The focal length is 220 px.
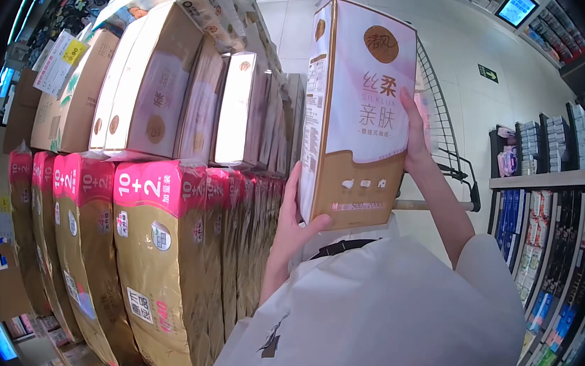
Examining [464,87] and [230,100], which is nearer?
[230,100]

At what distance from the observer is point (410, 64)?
257 millimetres

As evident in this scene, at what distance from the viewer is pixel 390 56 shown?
0.246 meters

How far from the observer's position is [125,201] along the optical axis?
0.346 m

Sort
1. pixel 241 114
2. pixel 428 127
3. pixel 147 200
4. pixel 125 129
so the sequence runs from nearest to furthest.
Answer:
pixel 125 129
pixel 147 200
pixel 241 114
pixel 428 127

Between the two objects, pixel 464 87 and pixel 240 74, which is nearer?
pixel 240 74

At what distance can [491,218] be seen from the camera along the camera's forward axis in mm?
1183

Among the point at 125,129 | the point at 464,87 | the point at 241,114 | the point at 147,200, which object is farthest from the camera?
the point at 464,87

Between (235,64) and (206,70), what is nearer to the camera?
(206,70)

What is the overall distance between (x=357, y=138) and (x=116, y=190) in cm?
47.7

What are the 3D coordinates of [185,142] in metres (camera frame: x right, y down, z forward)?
(-0.250, -0.096, 0.461)

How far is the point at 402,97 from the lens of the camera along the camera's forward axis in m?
0.266

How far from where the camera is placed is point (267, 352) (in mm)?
222

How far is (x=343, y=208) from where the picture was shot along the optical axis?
0.323m

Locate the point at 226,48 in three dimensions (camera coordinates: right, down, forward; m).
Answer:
(-0.207, -0.430, 0.573)

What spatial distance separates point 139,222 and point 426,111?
1010mm

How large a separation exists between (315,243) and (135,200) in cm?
39.4

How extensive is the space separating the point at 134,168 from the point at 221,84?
14.86 inches

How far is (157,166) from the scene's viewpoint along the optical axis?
341 millimetres

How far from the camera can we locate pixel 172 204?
331mm

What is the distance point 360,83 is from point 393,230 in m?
0.345

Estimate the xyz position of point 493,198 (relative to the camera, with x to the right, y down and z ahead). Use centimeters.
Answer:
(164.1, 11.3, 118.3)

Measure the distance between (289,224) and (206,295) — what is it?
0.291m
